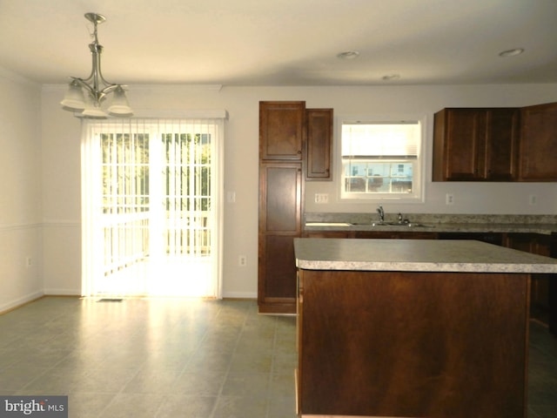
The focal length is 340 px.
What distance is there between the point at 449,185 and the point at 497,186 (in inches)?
22.2

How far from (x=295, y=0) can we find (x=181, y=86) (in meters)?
2.28

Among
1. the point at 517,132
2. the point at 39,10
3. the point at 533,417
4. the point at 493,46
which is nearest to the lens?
the point at 533,417

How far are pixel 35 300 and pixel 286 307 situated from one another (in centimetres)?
305

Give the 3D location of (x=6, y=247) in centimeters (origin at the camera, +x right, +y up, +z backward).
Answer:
(-300, -43, -375)

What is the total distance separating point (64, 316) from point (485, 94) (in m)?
5.39

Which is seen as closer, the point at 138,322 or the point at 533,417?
the point at 533,417

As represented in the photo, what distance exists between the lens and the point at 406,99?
13.6ft

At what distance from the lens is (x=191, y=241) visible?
4.15 metres

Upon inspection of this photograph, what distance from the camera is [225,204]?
423cm

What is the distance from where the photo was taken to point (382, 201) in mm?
4203

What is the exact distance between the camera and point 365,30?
272 centimetres

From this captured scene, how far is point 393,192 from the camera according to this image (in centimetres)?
427

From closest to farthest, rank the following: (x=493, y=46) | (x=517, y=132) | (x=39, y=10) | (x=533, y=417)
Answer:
(x=533, y=417) < (x=39, y=10) < (x=493, y=46) < (x=517, y=132)

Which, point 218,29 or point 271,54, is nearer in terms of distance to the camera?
point 218,29

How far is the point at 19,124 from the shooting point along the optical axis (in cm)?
394

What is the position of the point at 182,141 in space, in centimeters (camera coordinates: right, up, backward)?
(-116, 82, -412)

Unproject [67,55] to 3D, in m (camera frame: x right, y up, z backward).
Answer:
(-2.02, 1.47, -3.25)

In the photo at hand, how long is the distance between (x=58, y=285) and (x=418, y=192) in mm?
4670

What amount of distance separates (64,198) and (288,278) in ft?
9.80

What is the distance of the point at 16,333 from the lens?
313cm

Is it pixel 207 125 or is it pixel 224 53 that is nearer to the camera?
pixel 224 53

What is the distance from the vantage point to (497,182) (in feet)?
13.3
